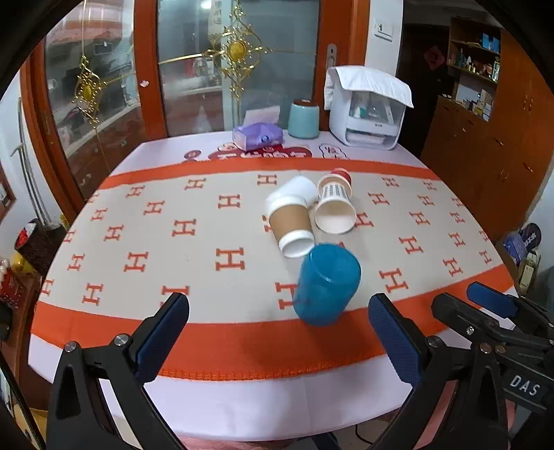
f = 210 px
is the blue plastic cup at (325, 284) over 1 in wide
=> yes
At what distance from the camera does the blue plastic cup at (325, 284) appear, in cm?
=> Around 20 cm.
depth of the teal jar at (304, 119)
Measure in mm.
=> That's 642 mm.
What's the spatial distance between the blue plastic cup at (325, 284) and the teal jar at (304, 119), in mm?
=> Approximately 623 mm.
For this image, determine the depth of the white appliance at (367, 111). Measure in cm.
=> Its depth is about 59 cm.
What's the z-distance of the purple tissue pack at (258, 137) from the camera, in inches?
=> The purple tissue pack at (258, 137) sits about 23 in away.
